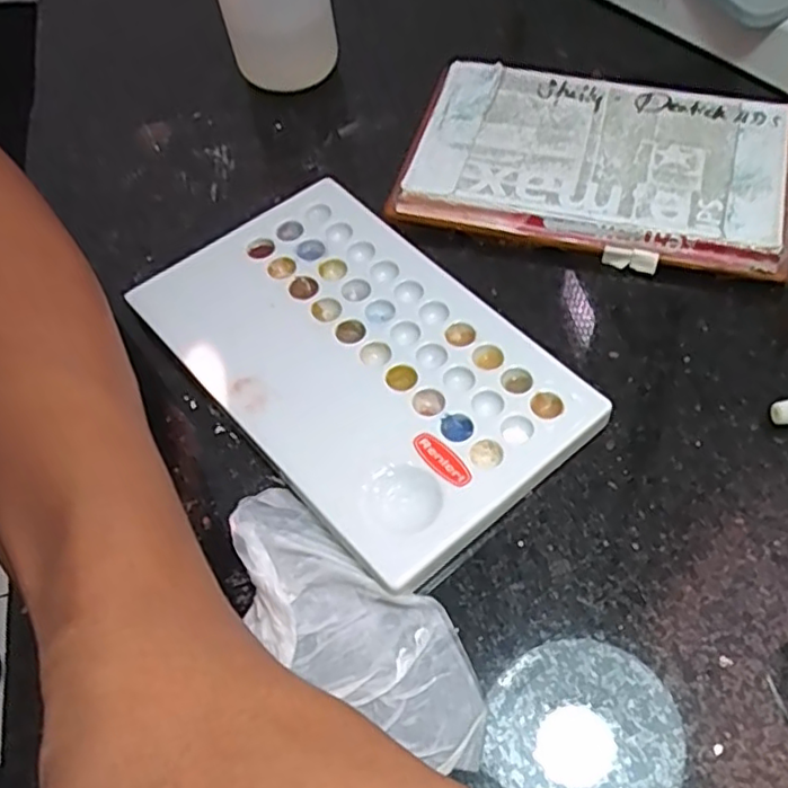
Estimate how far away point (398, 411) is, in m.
0.234
